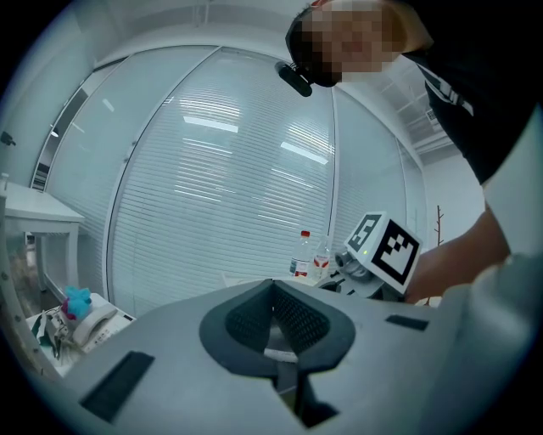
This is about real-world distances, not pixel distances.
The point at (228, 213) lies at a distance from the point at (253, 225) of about 12 centimeters.
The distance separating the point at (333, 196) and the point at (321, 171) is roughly 16 centimeters.
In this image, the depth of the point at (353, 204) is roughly 74 centimeters.
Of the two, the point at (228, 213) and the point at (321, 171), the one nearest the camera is the point at (228, 213).
